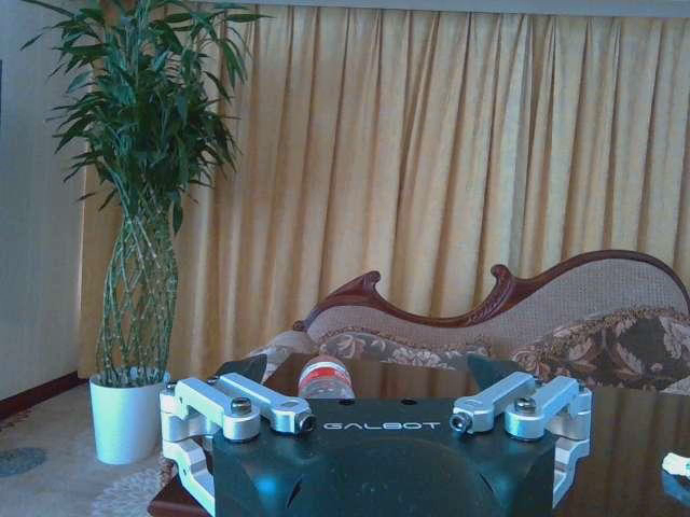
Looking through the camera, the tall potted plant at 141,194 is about 6.0 feet away.
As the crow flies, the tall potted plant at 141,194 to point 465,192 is 5.4 feet.
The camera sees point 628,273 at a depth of 5.9 feet.
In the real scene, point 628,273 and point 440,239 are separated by 3.1 feet, point to point.
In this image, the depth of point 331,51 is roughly 8.0 feet.
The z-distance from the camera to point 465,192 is 7.9 feet.
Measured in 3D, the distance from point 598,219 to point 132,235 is 7.9 feet.
